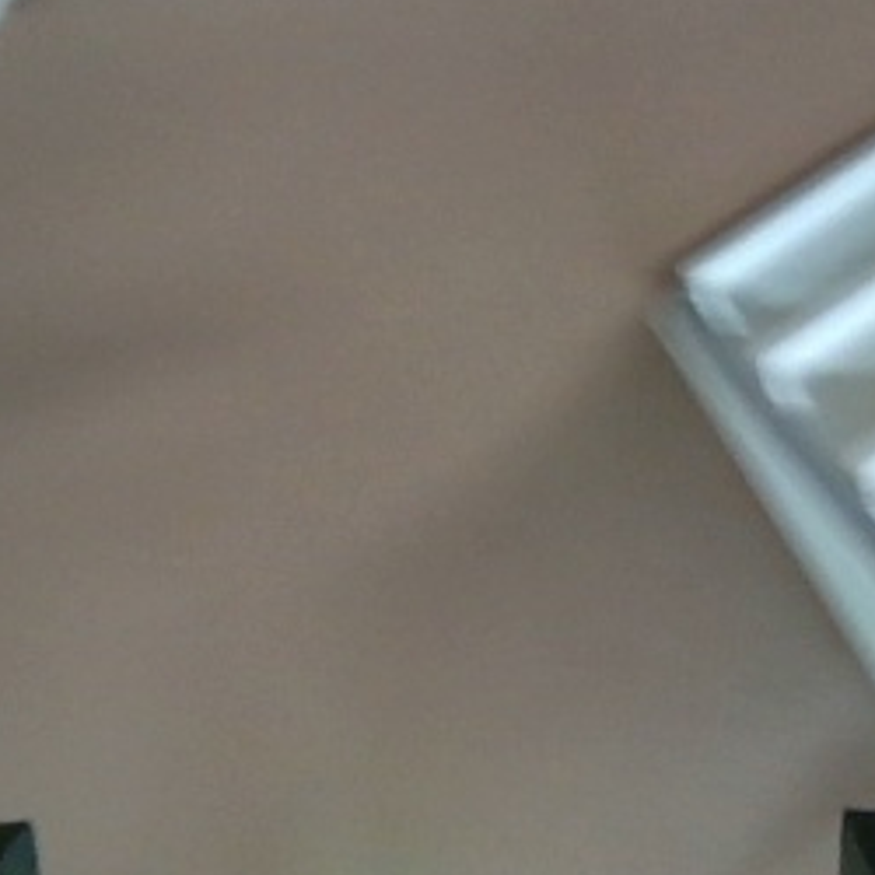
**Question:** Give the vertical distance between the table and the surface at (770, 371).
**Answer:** 0.082 meters.

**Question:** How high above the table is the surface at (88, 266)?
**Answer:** 0.000 meters.

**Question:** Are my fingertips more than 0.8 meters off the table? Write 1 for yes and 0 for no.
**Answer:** 0.

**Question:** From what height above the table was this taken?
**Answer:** 0.460 meters.

